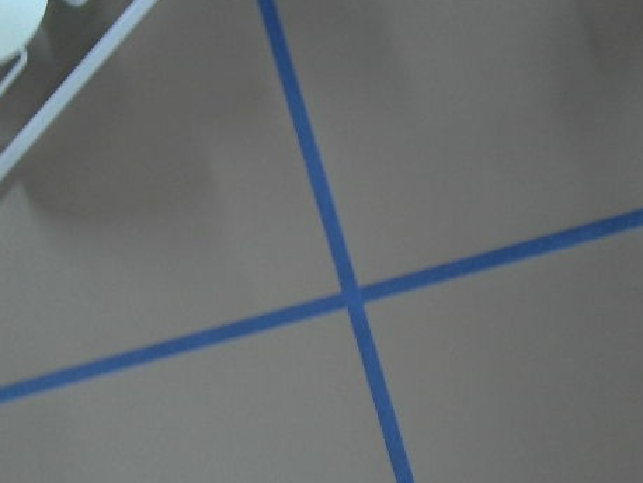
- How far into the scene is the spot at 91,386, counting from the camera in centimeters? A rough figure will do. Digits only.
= 37
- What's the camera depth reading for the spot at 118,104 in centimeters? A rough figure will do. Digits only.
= 38
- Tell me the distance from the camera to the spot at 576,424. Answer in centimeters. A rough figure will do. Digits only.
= 35
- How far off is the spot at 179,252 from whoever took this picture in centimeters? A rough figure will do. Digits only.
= 37
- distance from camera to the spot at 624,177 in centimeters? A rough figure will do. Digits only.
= 35
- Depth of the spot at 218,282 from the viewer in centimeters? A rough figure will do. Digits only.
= 37
